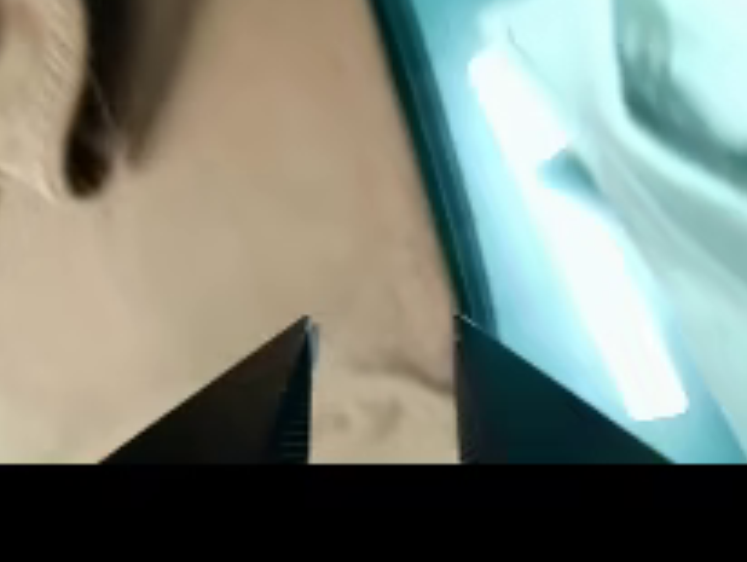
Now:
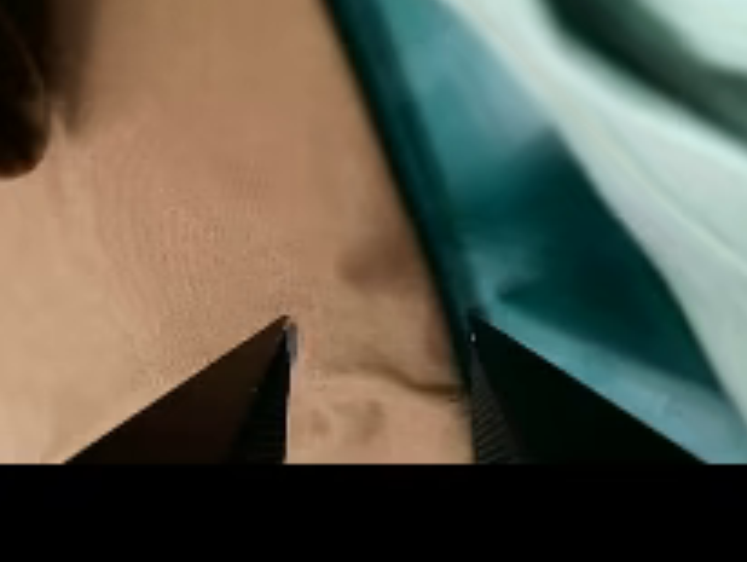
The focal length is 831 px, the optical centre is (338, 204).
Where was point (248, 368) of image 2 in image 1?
on the gripper
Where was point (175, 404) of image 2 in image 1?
on the gripper
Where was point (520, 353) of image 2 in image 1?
on the gripper
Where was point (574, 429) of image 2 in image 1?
on the gripper
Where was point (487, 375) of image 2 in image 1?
on the gripper
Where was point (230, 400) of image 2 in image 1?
on the gripper
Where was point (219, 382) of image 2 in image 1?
on the gripper
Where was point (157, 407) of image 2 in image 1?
on the gripper
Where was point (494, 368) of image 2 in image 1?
on the gripper
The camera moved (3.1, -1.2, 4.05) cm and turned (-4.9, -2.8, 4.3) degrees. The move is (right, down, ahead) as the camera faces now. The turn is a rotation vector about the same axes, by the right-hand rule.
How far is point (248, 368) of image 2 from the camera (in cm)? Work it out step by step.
Match in image 1: it moves with the camera, so can't triangulate
Depth ≈ 16.5 cm
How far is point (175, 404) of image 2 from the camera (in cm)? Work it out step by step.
Match in image 1: it moves with the camera, so can't triangulate
Depth ≈ 14.7 cm
